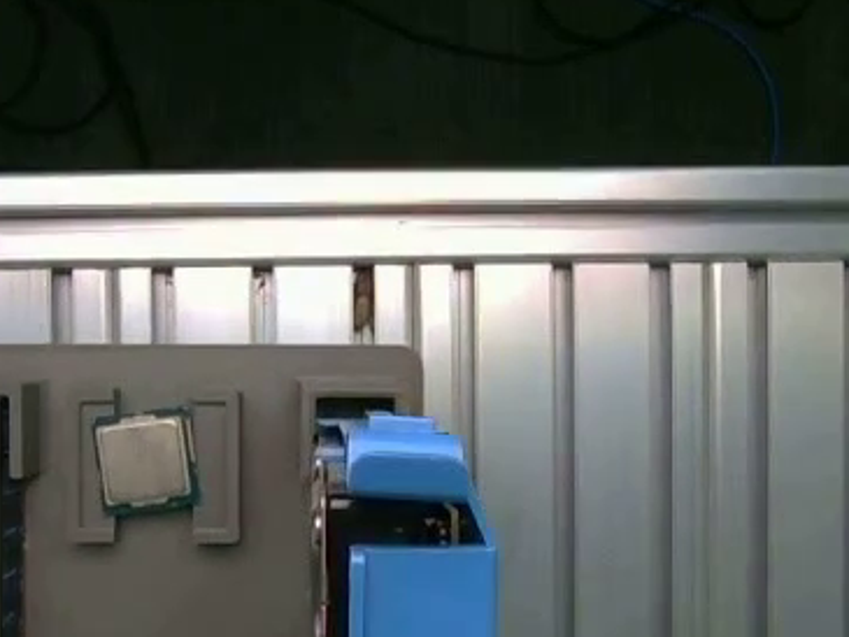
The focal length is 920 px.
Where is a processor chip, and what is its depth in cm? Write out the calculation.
Pixel: (147, 466)
Opposite edges: (141, 412), (150, 509)
Apparent size = sqrt((150 - 141)^2 + (509 - 412)^2) = 97 px
True size: about 3.7 cm
Depth = focal length * true size / apparent size = 920 * 3.7 / 97 = 35.1 cm
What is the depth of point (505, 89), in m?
1.209
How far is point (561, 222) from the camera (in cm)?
36.7
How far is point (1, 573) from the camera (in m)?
0.333
